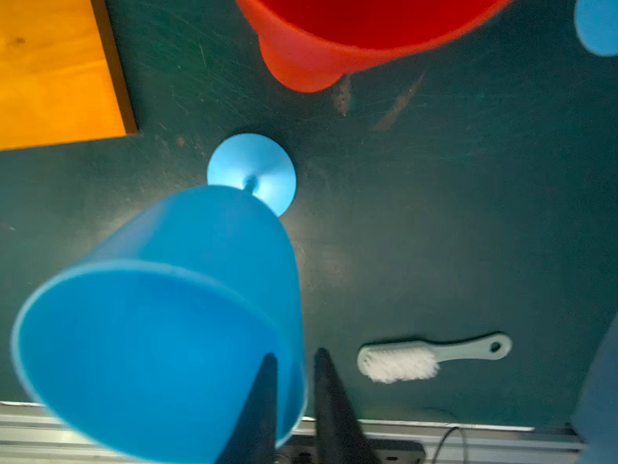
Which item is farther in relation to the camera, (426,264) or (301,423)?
(301,423)

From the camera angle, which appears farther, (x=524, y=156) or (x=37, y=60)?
(x=524, y=156)

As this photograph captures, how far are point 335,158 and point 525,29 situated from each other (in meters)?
0.172

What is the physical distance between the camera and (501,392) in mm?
344

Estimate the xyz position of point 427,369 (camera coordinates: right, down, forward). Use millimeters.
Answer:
(125, 136, 301)

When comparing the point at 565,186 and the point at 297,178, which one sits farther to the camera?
the point at 565,186

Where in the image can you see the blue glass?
[156, 323]

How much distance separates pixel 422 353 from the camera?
29.7 cm

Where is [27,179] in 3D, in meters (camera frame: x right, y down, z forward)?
(-0.236, -0.041, 0.203)

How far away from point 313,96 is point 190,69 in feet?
0.318

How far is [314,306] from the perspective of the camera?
0.277 meters

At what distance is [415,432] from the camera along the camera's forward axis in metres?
0.359

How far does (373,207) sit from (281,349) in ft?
0.557

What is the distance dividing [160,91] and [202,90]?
1.30 inches

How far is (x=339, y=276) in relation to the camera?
267 mm

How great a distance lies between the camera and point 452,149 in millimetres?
235

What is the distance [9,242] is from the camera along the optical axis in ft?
0.721

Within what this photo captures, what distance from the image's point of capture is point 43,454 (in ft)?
1.032
